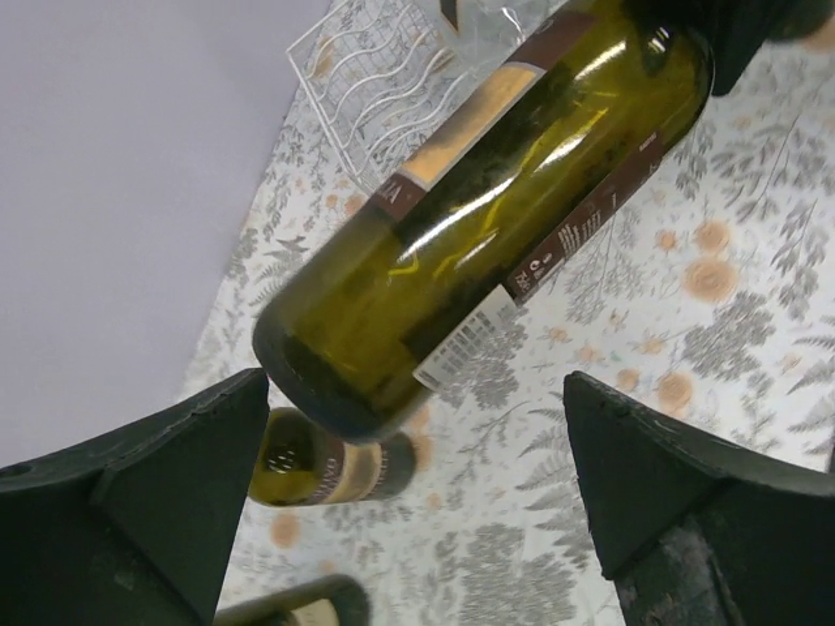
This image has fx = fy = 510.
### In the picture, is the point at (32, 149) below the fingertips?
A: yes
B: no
B: no

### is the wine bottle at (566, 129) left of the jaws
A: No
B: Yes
A: No

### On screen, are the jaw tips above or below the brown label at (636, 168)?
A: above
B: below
B: below

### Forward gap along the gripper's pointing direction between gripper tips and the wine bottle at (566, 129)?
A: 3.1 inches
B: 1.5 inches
A: 3.1 inches

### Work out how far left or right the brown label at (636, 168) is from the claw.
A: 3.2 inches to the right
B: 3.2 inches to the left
A: 3.2 inches to the right

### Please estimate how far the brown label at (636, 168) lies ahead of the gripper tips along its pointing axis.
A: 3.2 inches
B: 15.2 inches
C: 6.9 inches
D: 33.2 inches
A: 3.2 inches

